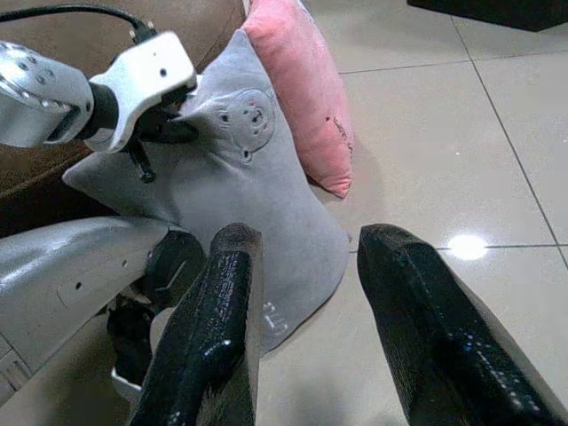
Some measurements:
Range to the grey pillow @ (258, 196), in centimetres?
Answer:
Roughly 44.1cm.
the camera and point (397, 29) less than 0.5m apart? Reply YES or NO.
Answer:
NO.
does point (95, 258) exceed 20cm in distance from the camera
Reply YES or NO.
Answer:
YES.
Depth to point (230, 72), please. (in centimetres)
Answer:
Roughly 40.2cm.
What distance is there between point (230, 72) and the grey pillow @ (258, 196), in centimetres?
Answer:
Roughly 14.6cm.
